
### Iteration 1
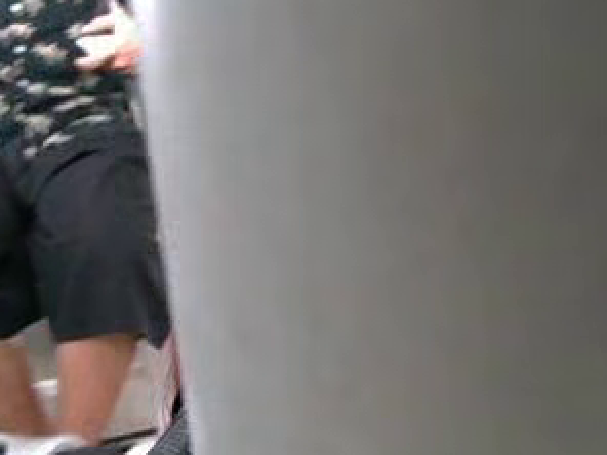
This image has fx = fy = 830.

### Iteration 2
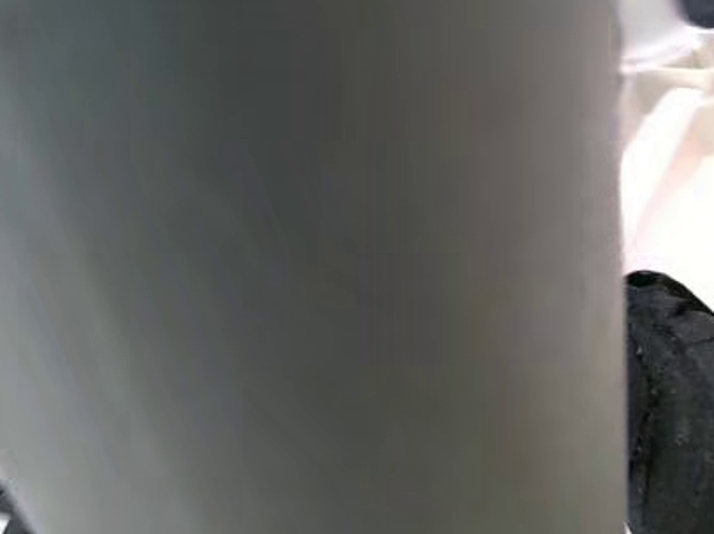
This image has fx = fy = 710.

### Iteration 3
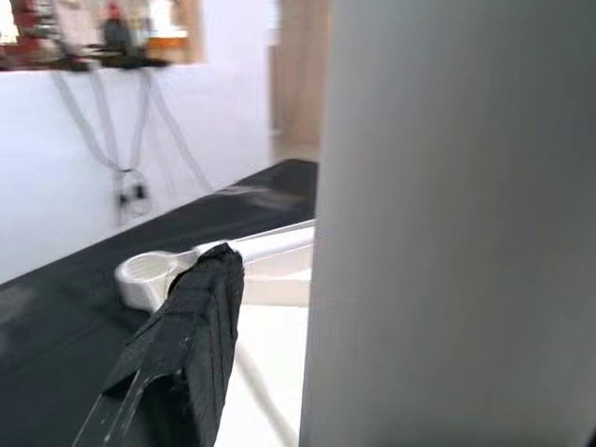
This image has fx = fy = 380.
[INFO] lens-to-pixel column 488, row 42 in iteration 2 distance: 1.9 inches
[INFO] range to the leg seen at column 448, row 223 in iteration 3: 1.9 inches
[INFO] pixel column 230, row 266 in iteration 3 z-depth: 3.7 inches
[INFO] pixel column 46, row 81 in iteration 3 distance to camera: 28.7 inches
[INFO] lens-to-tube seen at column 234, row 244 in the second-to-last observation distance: 2.0 inches
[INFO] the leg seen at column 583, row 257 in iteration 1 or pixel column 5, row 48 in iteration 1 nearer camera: the leg seen at column 583, row 257 in iteration 1
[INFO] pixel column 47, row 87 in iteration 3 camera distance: 28.8 inches
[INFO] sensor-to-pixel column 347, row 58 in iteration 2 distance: 1.8 inches
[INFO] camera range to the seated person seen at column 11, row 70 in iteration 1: 56.0 inches
